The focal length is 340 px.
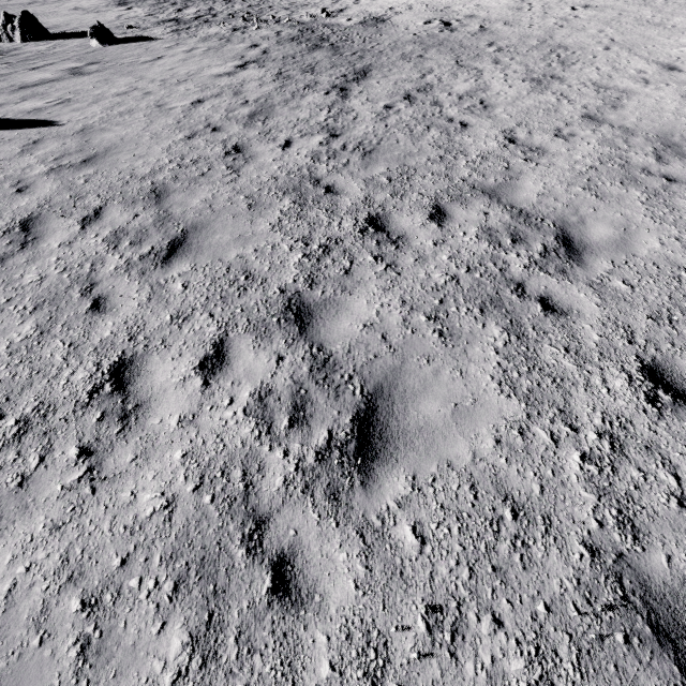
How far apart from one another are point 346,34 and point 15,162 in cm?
1429

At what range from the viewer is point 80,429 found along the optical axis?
3.48 m

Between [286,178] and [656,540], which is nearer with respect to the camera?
[656,540]

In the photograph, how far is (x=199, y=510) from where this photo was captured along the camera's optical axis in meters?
2.99

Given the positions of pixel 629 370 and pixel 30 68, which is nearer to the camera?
pixel 629 370

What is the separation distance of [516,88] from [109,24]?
26.7m

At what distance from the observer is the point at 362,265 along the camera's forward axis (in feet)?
16.0

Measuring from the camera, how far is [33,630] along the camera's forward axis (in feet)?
8.31

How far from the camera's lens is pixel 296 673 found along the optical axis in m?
2.37

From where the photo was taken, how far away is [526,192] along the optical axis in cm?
586

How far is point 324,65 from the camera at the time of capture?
11.6m

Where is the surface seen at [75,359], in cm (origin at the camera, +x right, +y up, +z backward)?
(-314, -19, -402)

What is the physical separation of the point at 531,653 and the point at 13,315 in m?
6.52

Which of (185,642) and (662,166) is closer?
(185,642)

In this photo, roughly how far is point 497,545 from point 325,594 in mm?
1422

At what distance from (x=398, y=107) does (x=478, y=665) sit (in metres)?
10.4

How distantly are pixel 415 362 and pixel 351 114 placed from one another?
7622 millimetres

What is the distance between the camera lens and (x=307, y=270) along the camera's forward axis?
486 centimetres

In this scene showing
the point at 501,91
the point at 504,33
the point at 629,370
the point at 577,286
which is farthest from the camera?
the point at 504,33

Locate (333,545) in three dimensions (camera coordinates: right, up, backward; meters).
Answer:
(-0.07, -1.65, -2.81)

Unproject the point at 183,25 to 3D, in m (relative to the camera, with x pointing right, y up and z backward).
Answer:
(-9.25, 18.47, -19.94)

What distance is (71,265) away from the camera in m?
5.09

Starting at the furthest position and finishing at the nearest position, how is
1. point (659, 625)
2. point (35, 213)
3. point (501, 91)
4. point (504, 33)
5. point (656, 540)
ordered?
1. point (504, 33)
2. point (501, 91)
3. point (35, 213)
4. point (656, 540)
5. point (659, 625)
